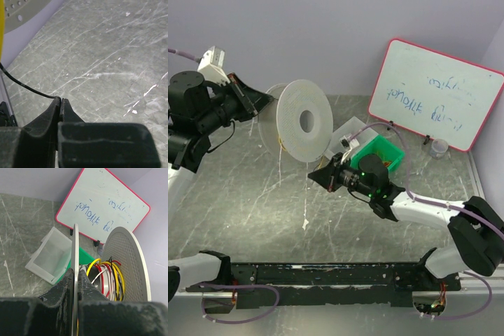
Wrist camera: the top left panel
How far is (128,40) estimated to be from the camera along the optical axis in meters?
0.37

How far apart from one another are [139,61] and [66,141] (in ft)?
1.06

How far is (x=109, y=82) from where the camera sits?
34.2 cm

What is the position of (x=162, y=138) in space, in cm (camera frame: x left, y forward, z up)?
(-12.2, 25.1, -8.6)

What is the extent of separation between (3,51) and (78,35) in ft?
1.15

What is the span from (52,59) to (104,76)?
0.683 feet

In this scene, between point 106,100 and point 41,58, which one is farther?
point 41,58

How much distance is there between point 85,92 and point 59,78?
0.11m

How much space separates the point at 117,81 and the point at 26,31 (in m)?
0.47

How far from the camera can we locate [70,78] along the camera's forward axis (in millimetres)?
407

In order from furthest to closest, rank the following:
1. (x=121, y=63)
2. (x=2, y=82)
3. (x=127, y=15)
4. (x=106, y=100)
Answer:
(x=2, y=82) > (x=127, y=15) > (x=121, y=63) > (x=106, y=100)

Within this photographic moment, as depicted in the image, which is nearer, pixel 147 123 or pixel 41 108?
pixel 147 123

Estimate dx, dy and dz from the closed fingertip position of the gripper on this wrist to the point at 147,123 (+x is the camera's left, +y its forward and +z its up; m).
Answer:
(-0.130, 0.123, -0.048)

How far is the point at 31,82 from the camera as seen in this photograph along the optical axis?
1.601 ft

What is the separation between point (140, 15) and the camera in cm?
38.1

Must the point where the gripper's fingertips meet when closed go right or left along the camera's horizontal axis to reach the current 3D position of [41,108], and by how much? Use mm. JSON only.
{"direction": "left", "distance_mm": 97}

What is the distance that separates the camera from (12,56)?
24.78 inches

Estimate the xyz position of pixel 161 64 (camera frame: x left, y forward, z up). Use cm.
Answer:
(-14.6, 30.4, 3.8)

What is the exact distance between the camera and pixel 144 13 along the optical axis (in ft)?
1.24

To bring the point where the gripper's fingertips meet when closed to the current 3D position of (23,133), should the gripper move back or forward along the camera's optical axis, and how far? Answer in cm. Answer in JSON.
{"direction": "back", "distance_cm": 11.2}

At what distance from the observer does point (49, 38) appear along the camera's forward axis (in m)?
0.55

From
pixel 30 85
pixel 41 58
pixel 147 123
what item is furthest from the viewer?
pixel 41 58

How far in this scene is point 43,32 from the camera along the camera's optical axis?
0.59 meters

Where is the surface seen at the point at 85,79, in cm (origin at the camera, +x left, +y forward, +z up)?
(-0.2, 38.1, 1.2)

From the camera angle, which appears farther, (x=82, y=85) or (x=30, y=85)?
(x=30, y=85)

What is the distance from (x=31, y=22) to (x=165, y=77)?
0.54 m

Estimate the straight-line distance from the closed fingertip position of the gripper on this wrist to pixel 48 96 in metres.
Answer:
0.28
